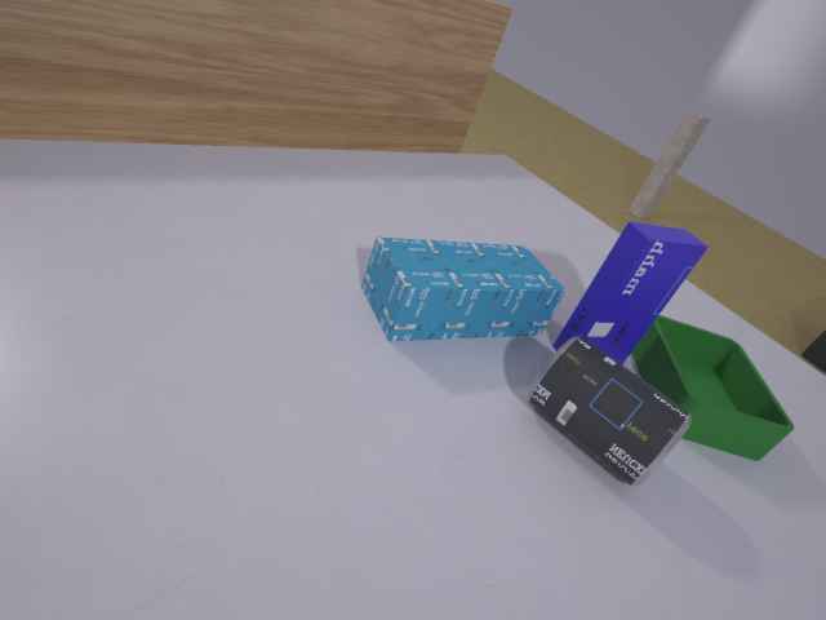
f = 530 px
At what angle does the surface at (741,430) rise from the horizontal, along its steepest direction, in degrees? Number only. 90
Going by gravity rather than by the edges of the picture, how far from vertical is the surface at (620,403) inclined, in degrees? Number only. 49
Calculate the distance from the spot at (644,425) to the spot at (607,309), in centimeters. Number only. 13.3
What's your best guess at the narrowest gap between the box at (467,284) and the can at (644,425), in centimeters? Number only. 6.6
